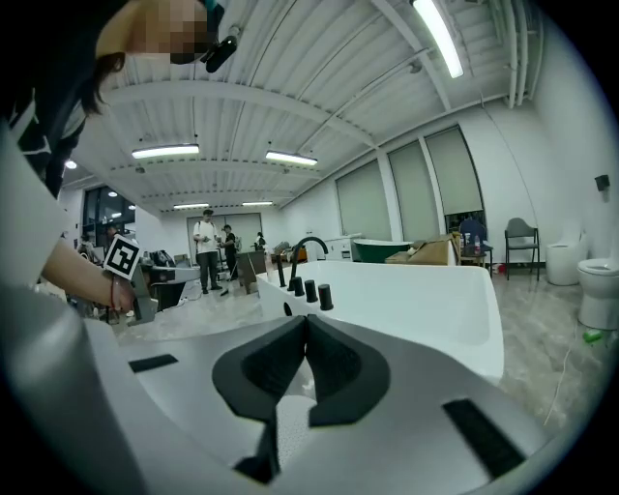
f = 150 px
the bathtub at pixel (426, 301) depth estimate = 0.4 m
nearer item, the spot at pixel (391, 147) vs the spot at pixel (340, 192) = the spot at pixel (391, 147)
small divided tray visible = no
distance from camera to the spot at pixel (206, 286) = 2.7 m
